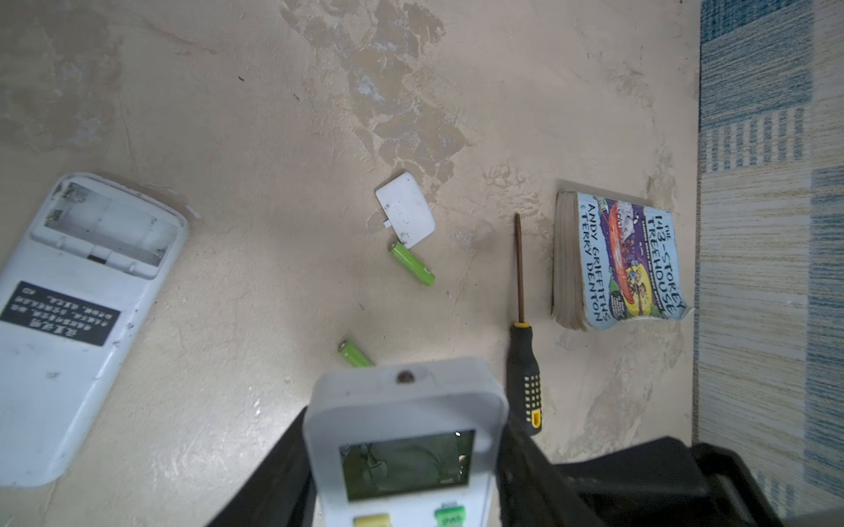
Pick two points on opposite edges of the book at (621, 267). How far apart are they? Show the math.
Real size ≈ 12.4 cm
Endpoints: (620, 320), (623, 201)
Size in the image = √((623 - 620)² + (320 - 201)²) = 119 px
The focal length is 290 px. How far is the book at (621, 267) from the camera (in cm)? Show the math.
Distance from the camera = focal length · real size / size in the image = 290 · 12.4 / 119 = 30.2 cm
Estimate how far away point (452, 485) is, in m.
0.082
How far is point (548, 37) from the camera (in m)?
0.301
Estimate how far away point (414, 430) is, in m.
0.075
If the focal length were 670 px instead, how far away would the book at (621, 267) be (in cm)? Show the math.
Distance from the camera = focal length · real size / size in the image = 670 · 12.4 / 119 = 69.8 cm
